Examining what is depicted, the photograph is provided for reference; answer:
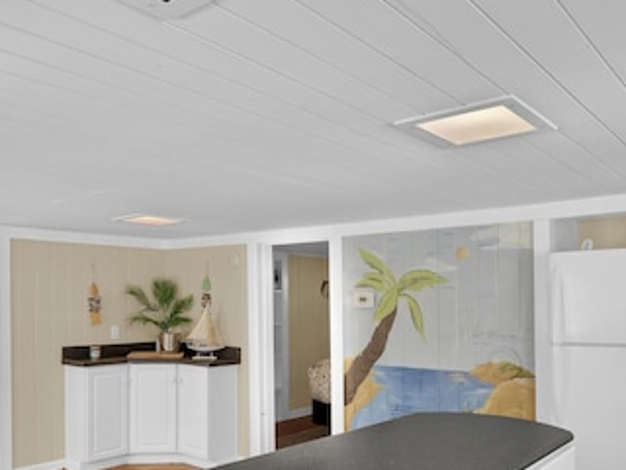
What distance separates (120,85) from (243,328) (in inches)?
156

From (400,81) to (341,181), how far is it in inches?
55.8

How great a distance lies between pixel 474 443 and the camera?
7.35 ft

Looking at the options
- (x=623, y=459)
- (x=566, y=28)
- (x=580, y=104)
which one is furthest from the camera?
(x=623, y=459)

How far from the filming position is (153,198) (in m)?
3.83

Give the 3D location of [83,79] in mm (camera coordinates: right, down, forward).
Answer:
(-640, -427, 1872)

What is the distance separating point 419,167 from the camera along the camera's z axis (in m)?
2.96

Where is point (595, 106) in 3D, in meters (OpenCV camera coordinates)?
(0.90, -0.40, 2.08)

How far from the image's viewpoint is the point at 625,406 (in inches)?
130

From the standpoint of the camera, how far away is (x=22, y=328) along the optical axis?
532 centimetres

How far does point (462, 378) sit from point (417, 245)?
974 millimetres

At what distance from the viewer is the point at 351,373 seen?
4805 millimetres

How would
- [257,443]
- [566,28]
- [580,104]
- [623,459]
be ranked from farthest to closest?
1. [257,443]
2. [623,459]
3. [580,104]
4. [566,28]

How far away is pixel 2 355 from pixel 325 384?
3223 mm

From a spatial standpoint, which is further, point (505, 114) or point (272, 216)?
point (272, 216)

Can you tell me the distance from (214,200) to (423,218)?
1495 millimetres

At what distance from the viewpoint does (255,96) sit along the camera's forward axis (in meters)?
2.01

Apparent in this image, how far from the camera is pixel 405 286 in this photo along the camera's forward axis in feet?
15.0

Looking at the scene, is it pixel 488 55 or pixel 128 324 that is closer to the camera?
pixel 488 55

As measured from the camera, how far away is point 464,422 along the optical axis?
105 inches

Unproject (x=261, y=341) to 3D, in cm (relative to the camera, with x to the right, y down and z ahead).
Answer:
(-45, 94, 559)

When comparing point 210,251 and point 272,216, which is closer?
point 272,216

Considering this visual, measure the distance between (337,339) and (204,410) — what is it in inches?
55.3
